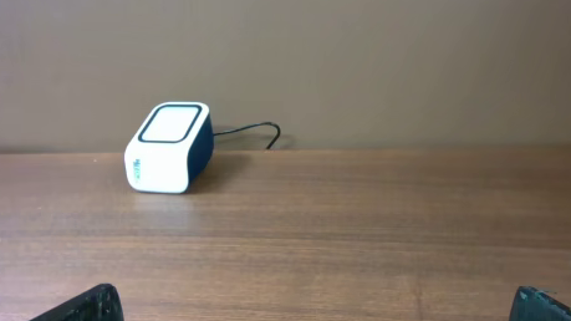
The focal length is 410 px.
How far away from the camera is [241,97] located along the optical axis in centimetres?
63.9

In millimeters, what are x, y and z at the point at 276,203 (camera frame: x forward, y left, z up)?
(504, 10, -53)

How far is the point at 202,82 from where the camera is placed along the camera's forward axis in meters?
0.64

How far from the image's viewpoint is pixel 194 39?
611 mm

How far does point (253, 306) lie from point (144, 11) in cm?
46.2

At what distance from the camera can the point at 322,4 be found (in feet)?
1.85

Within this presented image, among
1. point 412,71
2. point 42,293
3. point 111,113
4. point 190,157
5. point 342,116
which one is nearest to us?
point 42,293

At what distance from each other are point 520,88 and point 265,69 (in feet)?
1.25

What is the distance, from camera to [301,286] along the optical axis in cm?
36.9

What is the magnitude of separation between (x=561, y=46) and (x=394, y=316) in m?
0.47

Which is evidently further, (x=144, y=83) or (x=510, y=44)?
(x=144, y=83)

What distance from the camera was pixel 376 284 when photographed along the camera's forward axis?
1.192 ft

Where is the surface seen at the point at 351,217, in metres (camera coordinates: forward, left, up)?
(0.465, -0.077, -0.066)

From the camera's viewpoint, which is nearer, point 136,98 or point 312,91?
point 312,91

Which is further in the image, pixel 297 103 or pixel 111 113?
pixel 111 113

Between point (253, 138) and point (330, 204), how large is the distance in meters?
0.22

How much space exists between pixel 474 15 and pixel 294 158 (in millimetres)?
329

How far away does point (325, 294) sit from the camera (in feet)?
1.18

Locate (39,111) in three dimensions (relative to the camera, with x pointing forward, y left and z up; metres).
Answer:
(0.700, 0.409, 0.082)

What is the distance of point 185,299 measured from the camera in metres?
0.37

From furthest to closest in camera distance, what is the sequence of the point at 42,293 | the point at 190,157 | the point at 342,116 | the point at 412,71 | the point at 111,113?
1. the point at 111,113
2. the point at 342,116
3. the point at 412,71
4. the point at 190,157
5. the point at 42,293

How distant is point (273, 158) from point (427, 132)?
24.5cm

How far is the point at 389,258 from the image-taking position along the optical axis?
0.39 meters
